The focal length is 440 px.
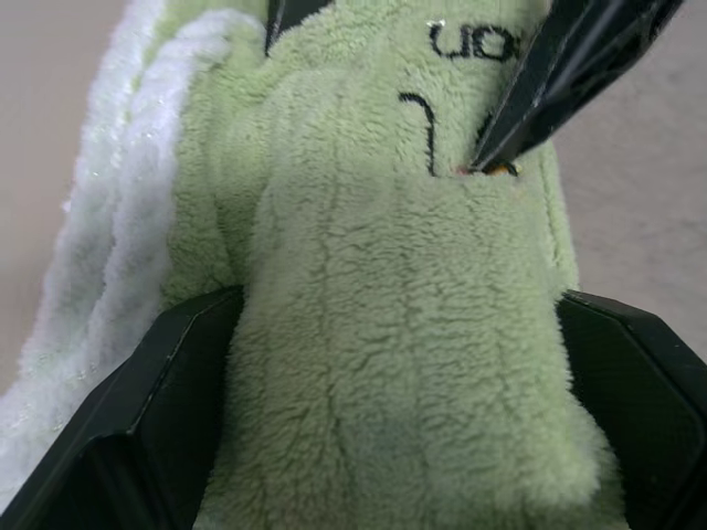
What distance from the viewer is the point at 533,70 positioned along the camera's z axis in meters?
0.081

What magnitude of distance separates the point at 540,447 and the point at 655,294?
8.5cm

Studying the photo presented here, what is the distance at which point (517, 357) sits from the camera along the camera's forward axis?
0.219 feet

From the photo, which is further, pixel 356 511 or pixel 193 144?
pixel 193 144

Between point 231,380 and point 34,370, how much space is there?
49 mm

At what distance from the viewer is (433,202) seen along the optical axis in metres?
0.080

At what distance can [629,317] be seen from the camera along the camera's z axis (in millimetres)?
71

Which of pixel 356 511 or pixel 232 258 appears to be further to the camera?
pixel 232 258

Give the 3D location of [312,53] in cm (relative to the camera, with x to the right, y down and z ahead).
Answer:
(-1.0, -5.2, 10.5)

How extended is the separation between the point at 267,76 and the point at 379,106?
3.2cm

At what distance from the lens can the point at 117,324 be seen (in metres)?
0.085

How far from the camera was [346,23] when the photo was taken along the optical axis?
0.103 meters

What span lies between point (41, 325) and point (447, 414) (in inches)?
3.56

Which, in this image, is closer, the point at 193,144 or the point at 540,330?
the point at 540,330

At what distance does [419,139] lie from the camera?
90mm

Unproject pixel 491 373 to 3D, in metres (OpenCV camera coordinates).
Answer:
(0.020, 0.016, 0.065)

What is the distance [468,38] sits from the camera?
9.6 cm

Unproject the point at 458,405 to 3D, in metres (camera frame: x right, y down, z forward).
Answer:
(0.015, 0.020, 0.062)

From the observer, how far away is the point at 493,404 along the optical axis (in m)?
0.063

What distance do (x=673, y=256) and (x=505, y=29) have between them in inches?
3.30
